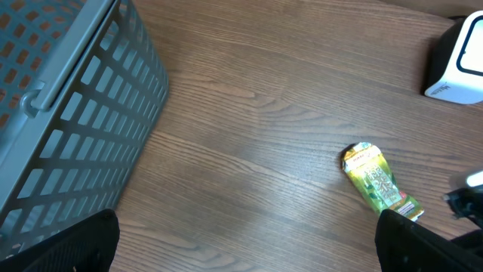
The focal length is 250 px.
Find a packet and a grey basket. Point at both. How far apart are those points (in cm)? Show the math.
Packet: pixel (366, 168), depth ≈ 38.9 cm
Grey basket: pixel (98, 74), depth ≈ 22.7 cm
Difference across the image ≈ 34.9 cm
Depth difference = 38.9 - 22.7 = 16.2 cm
Straight-line distance = √(difference across the image² + depth difference²) = √(34.9² + 16.2²) = 38.5 cm
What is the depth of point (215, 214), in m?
0.423
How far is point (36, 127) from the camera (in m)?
0.182
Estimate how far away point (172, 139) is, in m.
0.447
